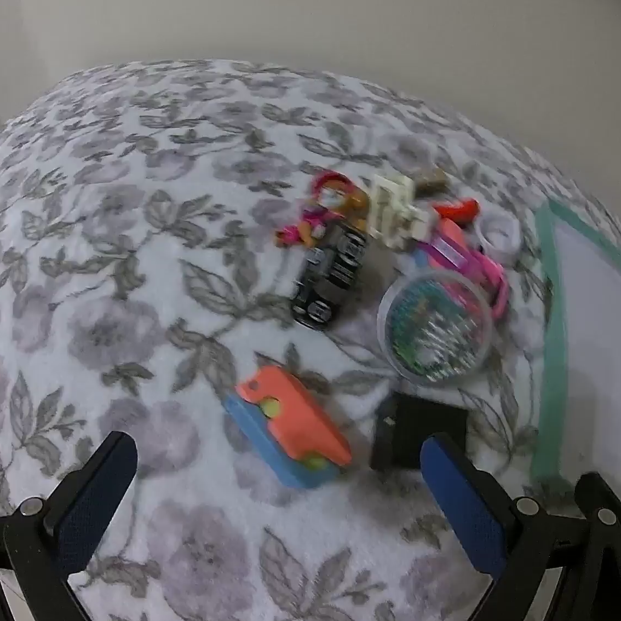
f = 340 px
The estimated distance from the flowered cloth near <93, 277> to the orange-and-blue toy near <273, 410> is 17cm.
The physical width of the orange-and-blue toy comes out to 4cm.
Looking at the orange-and-blue toy and the flowered cloth, the camera sits closer to the orange-and-blue toy.
